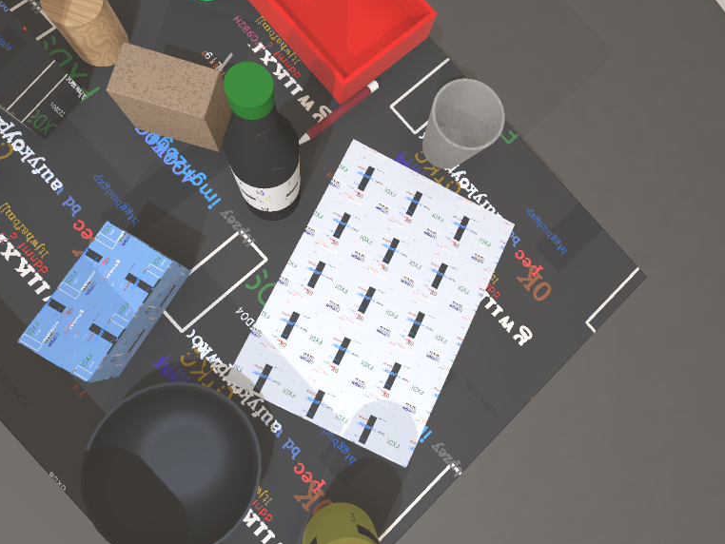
which is nearer, the bottle at pixel [261, 144] or the pen at pixel [339, 111]
=> the bottle
which is nearer, the surface at [135, 133] or the surface at [239, 107]
=> the surface at [239, 107]
which is nearer, the surface at [442, 32] or the box at pixel [170, 96]
=> the box at pixel [170, 96]
